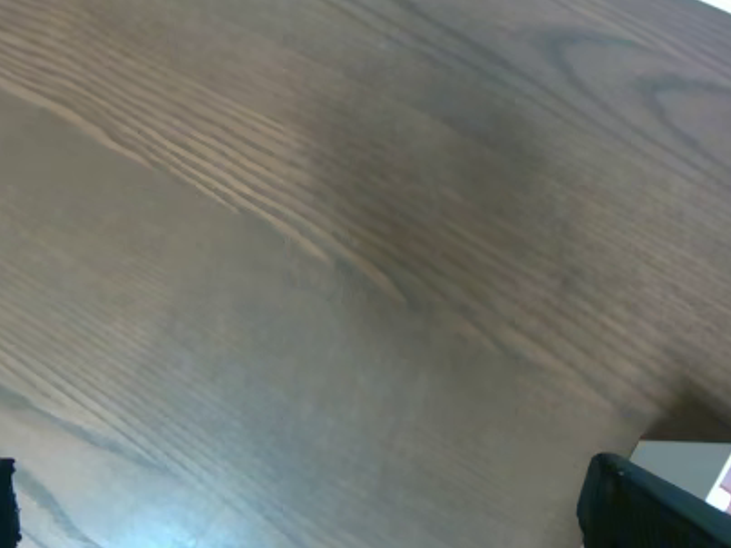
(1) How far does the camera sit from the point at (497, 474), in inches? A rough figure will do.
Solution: I'd say 16 inches.
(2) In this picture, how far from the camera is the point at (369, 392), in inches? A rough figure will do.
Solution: Looks like 16 inches.
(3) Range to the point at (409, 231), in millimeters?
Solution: Maybe 446 millimeters.
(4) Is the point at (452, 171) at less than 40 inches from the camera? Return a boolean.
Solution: True
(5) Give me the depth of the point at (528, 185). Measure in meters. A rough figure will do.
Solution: Depth: 0.47 meters.
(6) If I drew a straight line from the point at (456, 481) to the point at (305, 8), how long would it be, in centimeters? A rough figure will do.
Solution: I'd say 39 centimeters.
